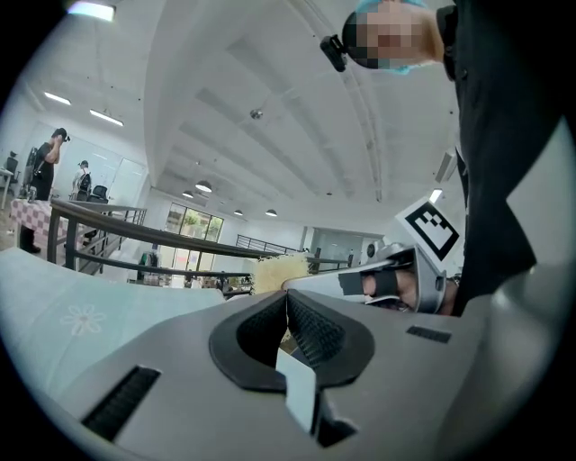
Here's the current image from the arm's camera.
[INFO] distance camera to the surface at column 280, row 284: 0.5 feet
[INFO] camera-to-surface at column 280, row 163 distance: 14.0 feet
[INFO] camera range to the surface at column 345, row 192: 16.4 feet
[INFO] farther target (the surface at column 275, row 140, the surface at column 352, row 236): The surface at column 352, row 236
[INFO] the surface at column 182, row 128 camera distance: 9.4 feet
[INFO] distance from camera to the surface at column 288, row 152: 12.4 feet
